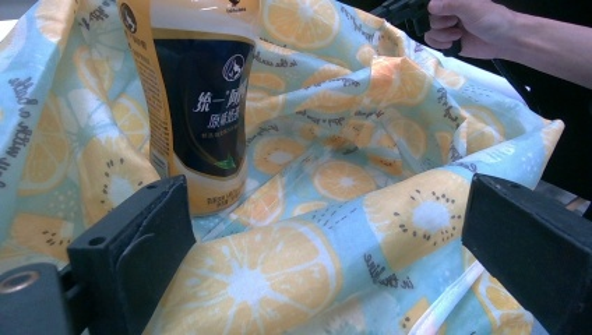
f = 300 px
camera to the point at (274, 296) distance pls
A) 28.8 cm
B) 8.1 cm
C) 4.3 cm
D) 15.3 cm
B)
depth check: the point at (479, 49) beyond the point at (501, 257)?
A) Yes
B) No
A)
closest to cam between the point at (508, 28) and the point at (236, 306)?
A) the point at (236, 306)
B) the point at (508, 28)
A)
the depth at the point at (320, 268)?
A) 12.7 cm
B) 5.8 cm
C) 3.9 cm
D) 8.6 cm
D)
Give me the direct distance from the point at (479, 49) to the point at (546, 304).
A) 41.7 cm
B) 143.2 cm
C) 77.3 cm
A)
